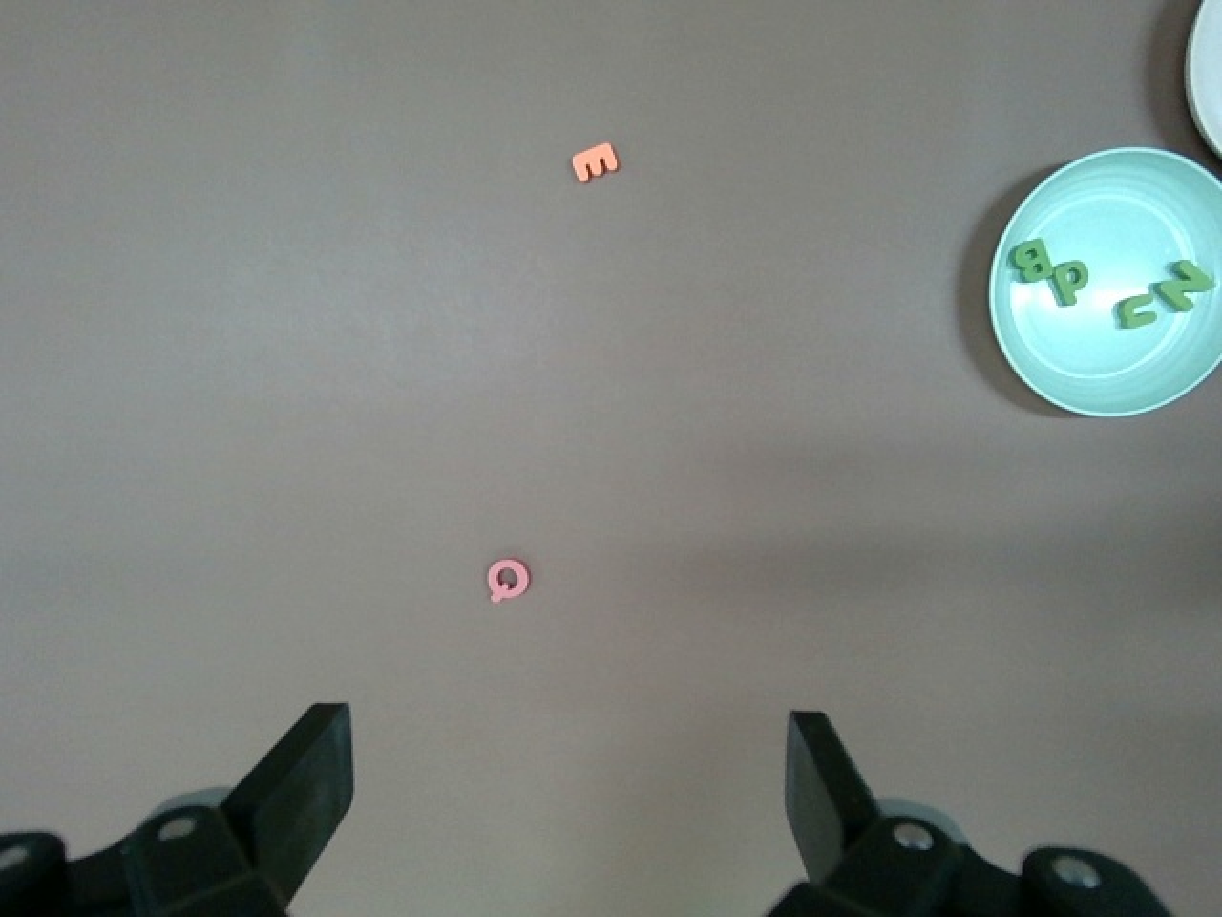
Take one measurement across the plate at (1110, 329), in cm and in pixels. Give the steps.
Physical size ≈ 19.6 cm
Edges: (1105, 151), (1105, 415)
Apparent size = 415 - 151 = 264 px
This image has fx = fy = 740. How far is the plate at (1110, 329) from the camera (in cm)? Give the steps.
Distance = focal length × physical size / apparent size = 740 × 19.6 / 264 = 54.9 cm
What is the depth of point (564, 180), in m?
0.565
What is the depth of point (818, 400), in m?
0.588
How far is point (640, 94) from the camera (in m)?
0.557
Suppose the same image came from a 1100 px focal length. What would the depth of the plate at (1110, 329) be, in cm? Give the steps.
Distance = focal length × physical size / apparent size = 1100 × 19.6 / 264 = 81.7 cm
